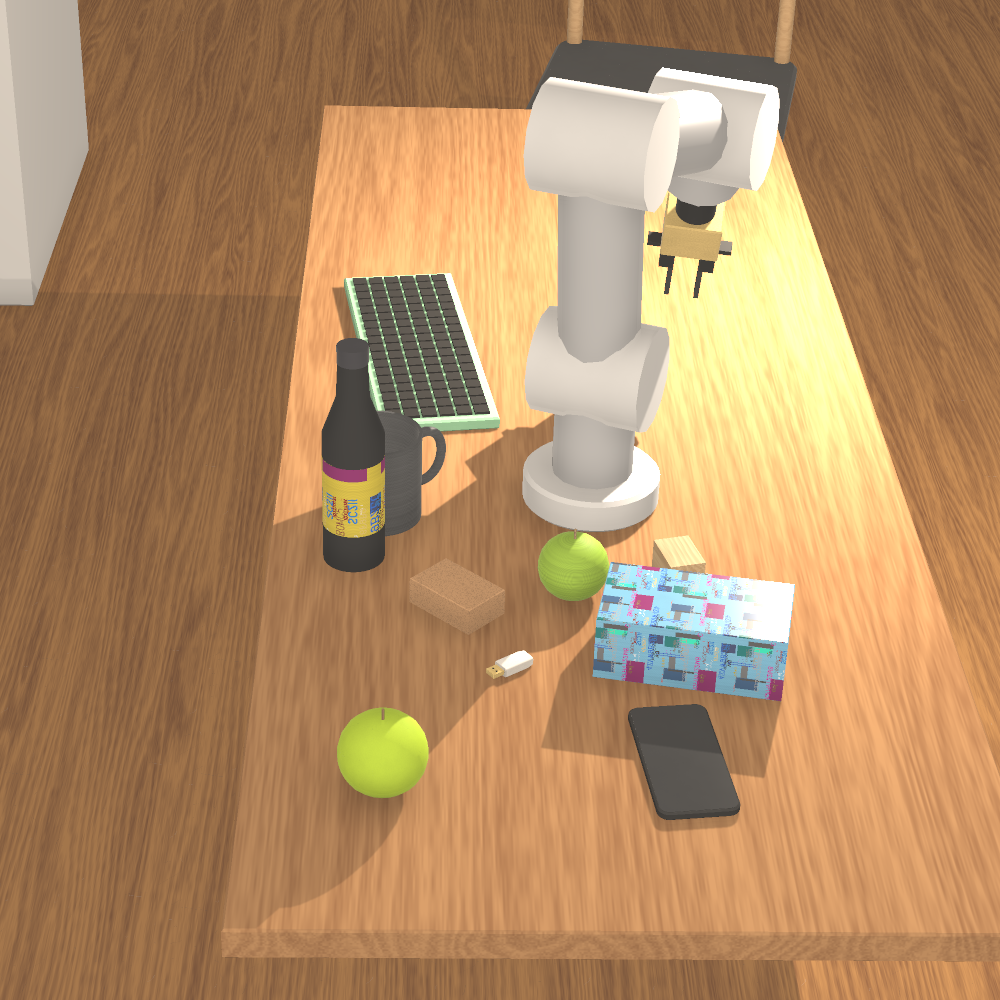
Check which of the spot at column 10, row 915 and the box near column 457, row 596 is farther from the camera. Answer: the spot at column 10, row 915
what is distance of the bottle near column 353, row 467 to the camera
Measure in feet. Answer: 6.7 feet
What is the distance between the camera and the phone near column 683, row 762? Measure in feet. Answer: 6.1 feet
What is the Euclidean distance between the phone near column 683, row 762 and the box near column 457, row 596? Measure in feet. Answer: 1.0 feet
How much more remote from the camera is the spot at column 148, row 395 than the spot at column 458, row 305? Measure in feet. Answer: 3.9 feet
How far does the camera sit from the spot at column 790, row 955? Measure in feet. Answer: 5.6 feet
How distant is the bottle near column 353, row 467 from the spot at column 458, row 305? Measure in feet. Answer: 1.9 feet
